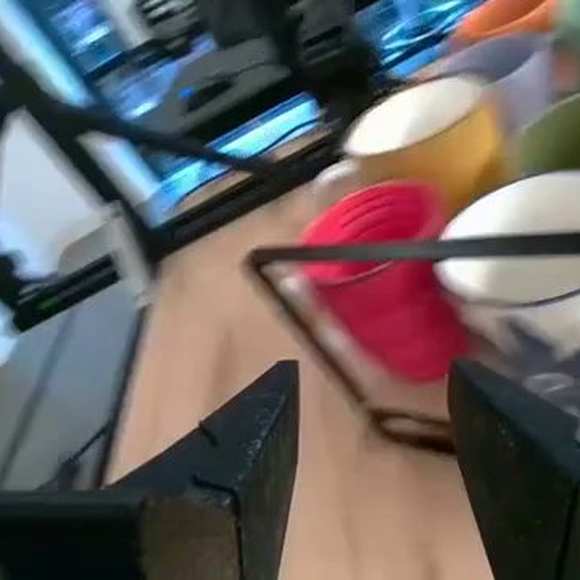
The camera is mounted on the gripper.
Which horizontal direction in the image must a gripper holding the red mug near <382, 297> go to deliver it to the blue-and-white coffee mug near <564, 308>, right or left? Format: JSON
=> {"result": "right"}
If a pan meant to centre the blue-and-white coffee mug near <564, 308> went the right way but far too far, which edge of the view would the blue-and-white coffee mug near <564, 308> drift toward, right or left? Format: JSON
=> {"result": "left"}
